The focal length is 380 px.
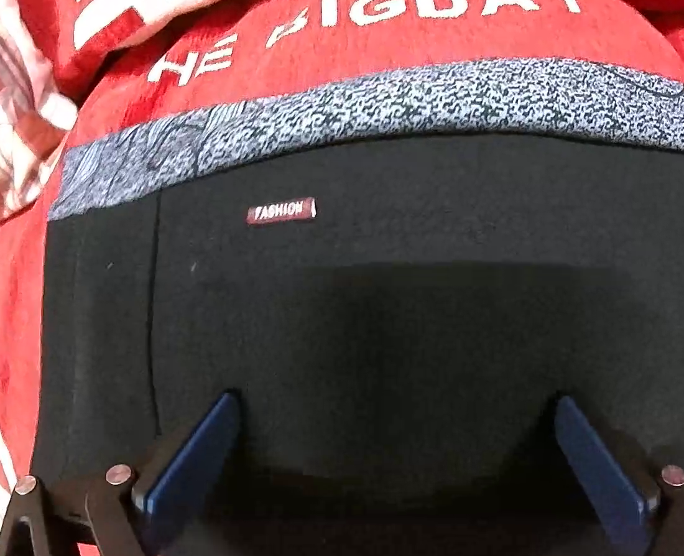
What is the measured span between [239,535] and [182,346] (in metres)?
0.064

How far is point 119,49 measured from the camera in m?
0.184

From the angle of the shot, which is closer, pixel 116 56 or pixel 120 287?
pixel 120 287

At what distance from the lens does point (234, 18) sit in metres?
0.175

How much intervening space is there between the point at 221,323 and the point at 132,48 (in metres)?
0.196

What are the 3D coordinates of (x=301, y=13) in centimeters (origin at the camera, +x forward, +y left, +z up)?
(16.2, 2.5, 13.4)

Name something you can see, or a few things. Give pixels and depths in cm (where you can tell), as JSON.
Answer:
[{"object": "grey patterned waistband", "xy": [455, 101]}, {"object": "red blanket", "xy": [393, 27], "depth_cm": 14.6}]

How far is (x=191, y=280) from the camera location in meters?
0.121

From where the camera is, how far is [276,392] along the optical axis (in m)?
0.107

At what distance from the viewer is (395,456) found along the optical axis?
97 mm

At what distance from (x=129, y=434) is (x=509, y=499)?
0.414ft

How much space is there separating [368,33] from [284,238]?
107 mm

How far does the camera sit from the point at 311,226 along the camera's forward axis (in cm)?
11.4

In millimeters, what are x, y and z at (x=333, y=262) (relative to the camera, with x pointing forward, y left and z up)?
(110, 2, 5)

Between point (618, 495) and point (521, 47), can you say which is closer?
point (618, 495)

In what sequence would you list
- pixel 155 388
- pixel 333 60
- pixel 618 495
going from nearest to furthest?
pixel 618 495 → pixel 155 388 → pixel 333 60

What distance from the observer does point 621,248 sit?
90 mm

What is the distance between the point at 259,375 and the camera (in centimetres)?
10.9
